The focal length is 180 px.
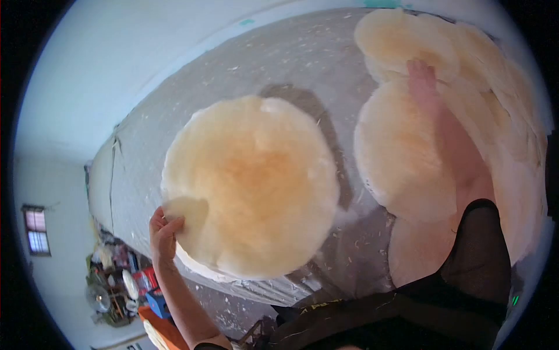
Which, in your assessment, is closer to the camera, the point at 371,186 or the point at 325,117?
the point at 371,186

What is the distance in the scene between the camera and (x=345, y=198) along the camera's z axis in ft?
1.30

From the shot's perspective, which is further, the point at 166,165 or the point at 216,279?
the point at 216,279

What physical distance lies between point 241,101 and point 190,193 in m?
0.23

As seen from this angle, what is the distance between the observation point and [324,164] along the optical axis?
36.5 centimetres

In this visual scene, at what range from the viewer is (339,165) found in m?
0.41

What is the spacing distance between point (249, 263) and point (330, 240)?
0.20 metres

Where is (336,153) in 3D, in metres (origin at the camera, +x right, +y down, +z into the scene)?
(0.117, -0.052, 0.410)

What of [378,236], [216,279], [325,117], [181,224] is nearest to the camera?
[181,224]

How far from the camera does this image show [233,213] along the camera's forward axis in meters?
0.31

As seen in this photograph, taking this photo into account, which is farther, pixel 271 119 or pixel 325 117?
pixel 325 117

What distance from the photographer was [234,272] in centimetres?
26.5

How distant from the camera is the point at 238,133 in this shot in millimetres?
356

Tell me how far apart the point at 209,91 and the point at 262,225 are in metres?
0.53

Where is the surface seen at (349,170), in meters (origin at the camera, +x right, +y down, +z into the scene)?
(0.146, -0.012, 0.394)

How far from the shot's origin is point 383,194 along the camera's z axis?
36.1 centimetres

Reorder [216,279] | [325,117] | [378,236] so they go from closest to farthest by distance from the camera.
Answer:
1. [378,236]
2. [325,117]
3. [216,279]

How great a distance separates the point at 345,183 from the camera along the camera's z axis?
399mm

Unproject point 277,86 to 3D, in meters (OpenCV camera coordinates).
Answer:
(-0.026, -0.256, 0.474)

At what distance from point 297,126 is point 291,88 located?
0.16 metres

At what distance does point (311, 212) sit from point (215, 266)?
205 millimetres

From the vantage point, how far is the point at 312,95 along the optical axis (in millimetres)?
438

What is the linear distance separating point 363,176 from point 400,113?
0.18 metres
